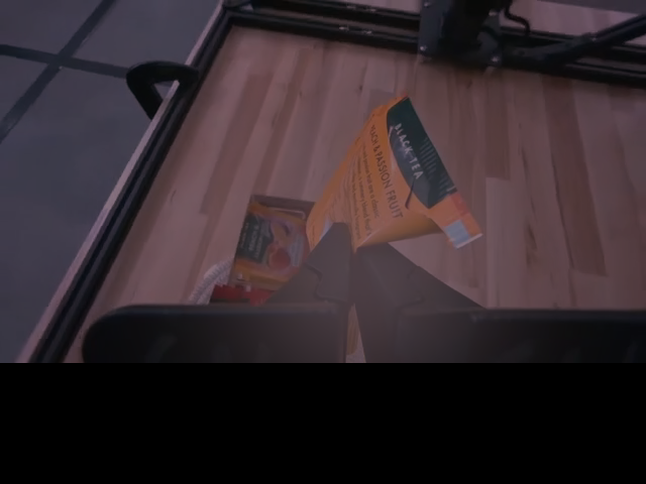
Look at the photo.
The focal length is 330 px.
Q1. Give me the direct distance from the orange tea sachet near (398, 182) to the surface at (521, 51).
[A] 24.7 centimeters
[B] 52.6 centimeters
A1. [B] 52.6 centimeters

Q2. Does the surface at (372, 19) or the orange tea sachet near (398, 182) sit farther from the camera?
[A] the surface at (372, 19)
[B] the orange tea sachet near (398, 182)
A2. [A] the surface at (372, 19)

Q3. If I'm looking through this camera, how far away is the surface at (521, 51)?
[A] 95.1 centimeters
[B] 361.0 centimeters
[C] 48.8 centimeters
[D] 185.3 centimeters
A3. [C] 48.8 centimeters

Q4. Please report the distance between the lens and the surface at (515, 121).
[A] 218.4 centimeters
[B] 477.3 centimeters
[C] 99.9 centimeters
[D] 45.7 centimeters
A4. [D] 45.7 centimeters

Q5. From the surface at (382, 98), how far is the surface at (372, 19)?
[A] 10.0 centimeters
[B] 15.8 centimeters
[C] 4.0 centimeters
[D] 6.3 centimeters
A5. [B] 15.8 centimeters

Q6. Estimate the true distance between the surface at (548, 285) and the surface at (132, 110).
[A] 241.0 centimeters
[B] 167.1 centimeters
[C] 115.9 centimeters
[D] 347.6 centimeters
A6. [B] 167.1 centimeters

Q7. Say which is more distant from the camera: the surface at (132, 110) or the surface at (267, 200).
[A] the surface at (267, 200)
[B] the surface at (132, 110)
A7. [B] the surface at (132, 110)

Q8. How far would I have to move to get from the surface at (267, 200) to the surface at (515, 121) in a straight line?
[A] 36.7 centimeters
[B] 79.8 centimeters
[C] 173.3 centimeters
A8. [A] 36.7 centimeters

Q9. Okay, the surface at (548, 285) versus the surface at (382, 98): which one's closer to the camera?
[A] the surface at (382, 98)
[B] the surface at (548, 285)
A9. [B] the surface at (548, 285)

